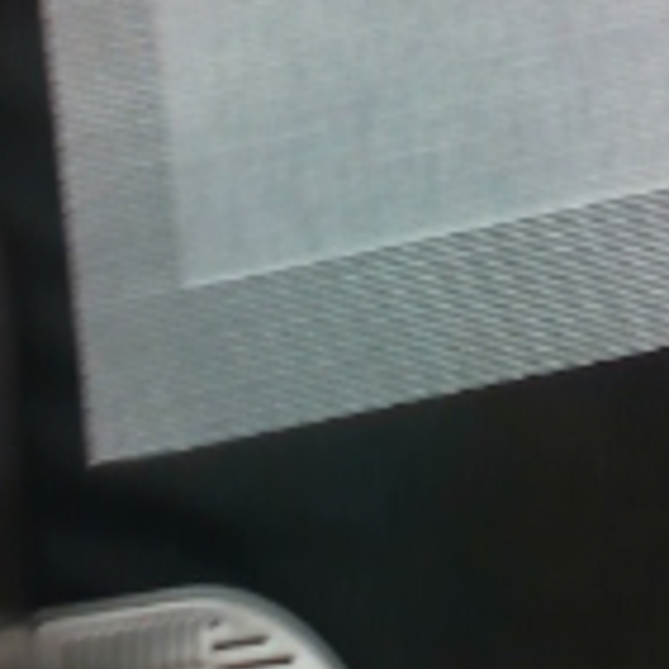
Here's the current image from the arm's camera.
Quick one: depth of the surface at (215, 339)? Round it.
46 centimeters.
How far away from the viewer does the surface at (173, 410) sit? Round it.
45 centimeters.
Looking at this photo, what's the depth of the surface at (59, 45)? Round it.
46 centimeters.
